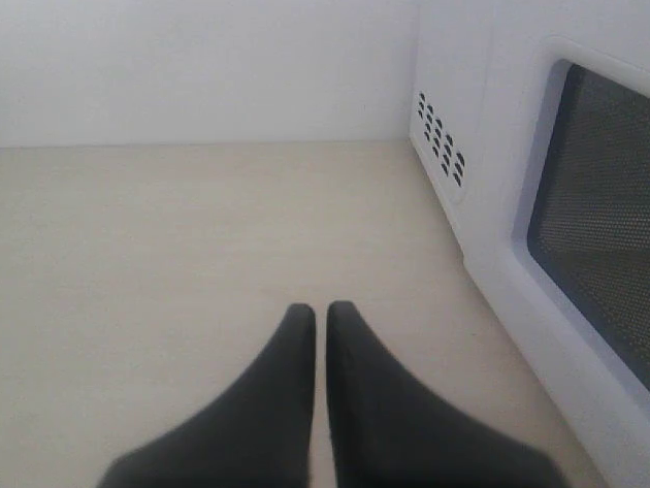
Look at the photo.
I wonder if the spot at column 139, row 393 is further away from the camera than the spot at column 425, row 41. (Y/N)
N
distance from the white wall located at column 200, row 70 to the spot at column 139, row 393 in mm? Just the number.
416
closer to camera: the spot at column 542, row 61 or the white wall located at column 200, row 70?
spot at column 542, row 61
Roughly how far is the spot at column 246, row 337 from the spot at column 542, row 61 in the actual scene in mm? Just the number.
272
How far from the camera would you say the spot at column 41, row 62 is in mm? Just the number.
595
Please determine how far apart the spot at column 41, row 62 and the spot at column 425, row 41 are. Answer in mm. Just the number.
449
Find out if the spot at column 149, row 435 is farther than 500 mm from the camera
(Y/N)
N
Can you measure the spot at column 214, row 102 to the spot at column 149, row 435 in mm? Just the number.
443
